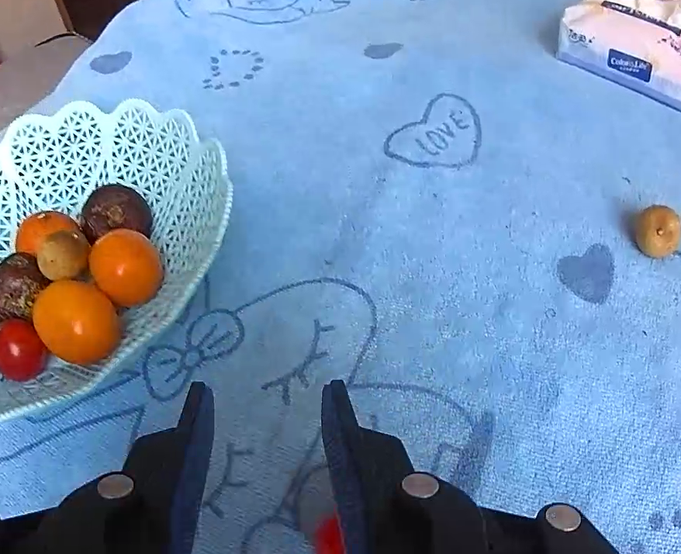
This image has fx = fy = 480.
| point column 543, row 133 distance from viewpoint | 0.28 metres |
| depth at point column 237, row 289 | 0.23 metres |
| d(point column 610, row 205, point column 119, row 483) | 0.26 metres |
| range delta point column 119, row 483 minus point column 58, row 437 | -0.10 metres |
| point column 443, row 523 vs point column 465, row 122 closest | point column 443, row 523 |
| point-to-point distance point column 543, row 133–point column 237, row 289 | 0.21 metres |
